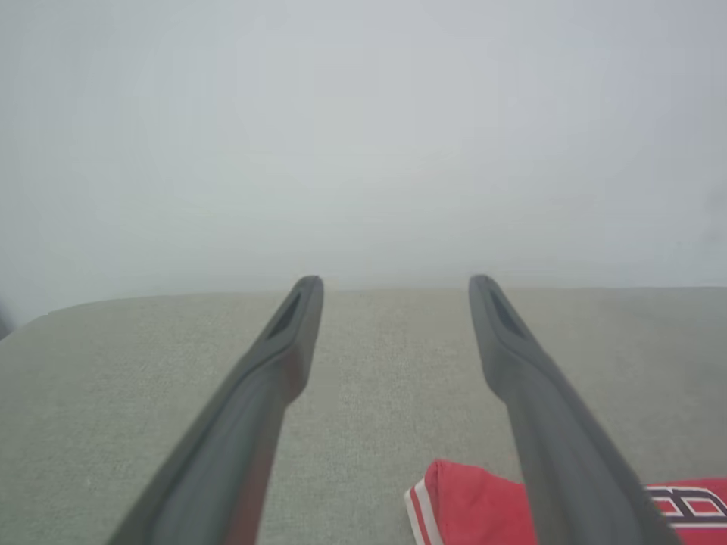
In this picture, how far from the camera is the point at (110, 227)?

~0.65 metres.

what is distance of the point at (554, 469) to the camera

~0.06 metres.

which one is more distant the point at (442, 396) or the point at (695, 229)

The point at (695, 229).

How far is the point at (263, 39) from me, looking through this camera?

~0.52 metres.

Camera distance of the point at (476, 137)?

~0.59 metres.

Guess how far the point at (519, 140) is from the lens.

~0.59 metres.

